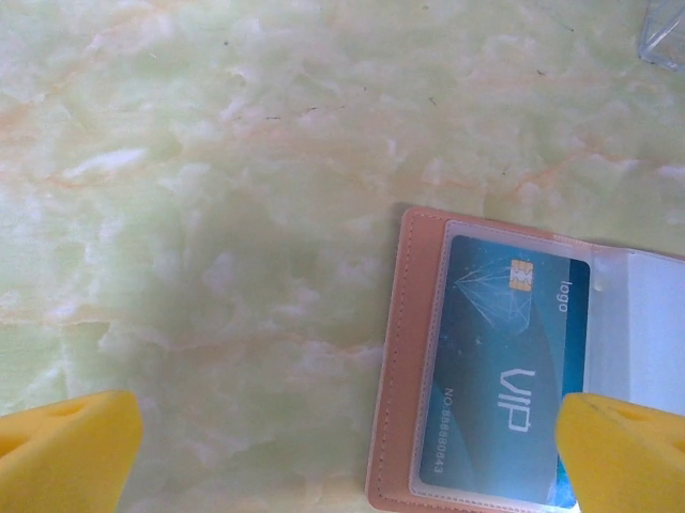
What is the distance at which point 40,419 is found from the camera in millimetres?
74

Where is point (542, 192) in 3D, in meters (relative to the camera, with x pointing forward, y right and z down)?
(0.173, 0.082, -0.026)

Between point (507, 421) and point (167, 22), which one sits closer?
point (507, 421)

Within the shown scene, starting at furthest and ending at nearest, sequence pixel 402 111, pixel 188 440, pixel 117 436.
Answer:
pixel 402 111, pixel 188 440, pixel 117 436

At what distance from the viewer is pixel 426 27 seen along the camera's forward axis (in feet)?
0.61

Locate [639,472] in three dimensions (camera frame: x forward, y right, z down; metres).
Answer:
(0.068, 0.048, 0.035)

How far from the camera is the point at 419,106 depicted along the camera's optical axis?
177 mm

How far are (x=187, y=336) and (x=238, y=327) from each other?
18mm

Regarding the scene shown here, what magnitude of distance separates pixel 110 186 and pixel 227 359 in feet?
0.26

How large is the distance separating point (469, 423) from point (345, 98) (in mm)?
134

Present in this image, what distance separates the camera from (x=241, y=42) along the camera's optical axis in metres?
0.18

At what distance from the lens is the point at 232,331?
149 mm

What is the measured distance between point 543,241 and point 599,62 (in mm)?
97

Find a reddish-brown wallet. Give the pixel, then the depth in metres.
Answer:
(398, 363), 0.151 metres

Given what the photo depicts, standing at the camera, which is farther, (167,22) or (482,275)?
(167,22)

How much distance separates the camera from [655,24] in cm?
19.8

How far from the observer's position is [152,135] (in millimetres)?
164

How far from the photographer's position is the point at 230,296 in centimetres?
15.2

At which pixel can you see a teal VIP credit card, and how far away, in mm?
(512,376), 148 mm
